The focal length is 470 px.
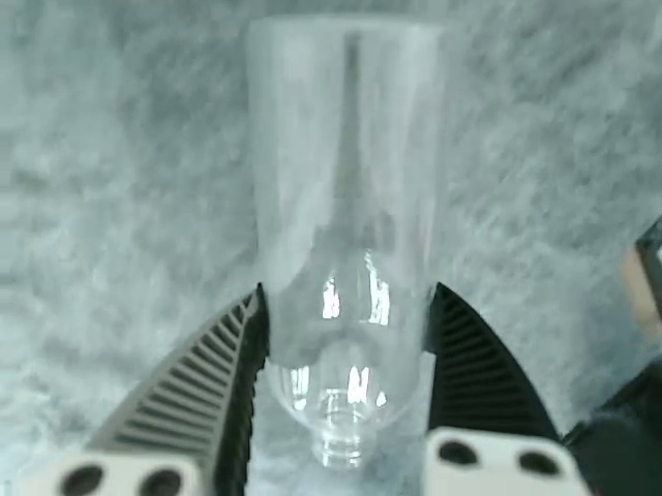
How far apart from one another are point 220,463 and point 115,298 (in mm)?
91

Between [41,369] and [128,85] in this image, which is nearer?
[128,85]

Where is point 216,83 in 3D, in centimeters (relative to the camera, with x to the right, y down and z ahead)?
(-2.5, -3.8, 11.2)

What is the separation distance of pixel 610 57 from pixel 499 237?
55mm

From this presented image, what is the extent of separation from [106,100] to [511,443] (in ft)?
0.367

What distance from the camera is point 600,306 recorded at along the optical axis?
6.43 inches

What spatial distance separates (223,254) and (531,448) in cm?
9.8

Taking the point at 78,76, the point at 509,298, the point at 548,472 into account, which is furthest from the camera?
the point at 509,298

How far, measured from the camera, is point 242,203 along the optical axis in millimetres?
132

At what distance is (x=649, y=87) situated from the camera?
0.116 meters

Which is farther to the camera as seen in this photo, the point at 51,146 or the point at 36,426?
the point at 36,426

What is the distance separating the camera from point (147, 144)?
120 mm

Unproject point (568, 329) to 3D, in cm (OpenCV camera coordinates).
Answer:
(8.9, 3.1, 17.0)

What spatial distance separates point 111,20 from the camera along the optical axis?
102 mm

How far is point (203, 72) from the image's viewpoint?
0.110m

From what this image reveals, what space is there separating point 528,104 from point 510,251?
47 mm

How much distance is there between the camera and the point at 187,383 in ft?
0.308

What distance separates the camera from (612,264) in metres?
0.151

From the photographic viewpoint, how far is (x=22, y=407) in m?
0.185

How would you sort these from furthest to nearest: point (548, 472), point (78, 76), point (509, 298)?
point (509, 298)
point (78, 76)
point (548, 472)

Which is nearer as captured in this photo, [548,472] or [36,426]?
[548,472]

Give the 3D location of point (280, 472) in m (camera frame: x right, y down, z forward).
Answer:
(-0.019, 0.110, 0.226)

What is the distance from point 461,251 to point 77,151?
0.368ft
